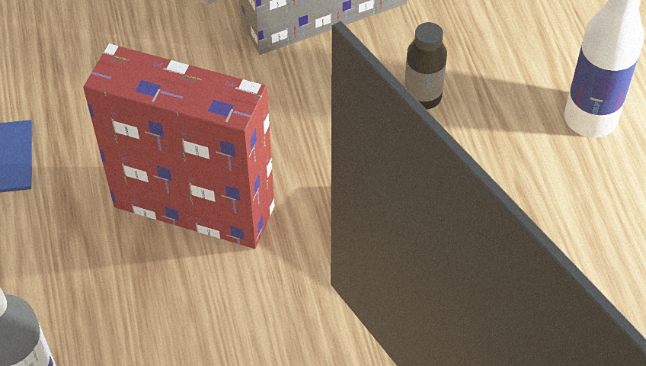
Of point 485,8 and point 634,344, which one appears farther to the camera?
point 485,8

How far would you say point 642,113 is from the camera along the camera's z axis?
1.378 meters

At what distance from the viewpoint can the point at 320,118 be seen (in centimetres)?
137.6

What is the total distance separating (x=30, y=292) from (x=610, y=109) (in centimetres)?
64.2

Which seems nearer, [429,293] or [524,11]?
[429,293]

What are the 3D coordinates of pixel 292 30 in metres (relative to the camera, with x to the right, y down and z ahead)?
(-0.036, -0.177, 1.419)

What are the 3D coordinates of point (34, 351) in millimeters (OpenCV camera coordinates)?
(-261, 152, 1106)

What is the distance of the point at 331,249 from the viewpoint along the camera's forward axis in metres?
1.114

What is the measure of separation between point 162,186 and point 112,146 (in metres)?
0.067

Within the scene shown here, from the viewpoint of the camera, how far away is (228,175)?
46.46 inches

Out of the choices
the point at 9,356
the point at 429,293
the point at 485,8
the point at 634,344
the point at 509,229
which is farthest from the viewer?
the point at 485,8

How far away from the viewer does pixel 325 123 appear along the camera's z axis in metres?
1.372

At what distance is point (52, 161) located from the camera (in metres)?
1.343

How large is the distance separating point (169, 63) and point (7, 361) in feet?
1.020

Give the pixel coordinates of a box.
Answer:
(183, 143)

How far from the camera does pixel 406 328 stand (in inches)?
41.24

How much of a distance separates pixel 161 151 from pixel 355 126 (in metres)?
0.319

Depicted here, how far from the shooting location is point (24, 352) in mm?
1091
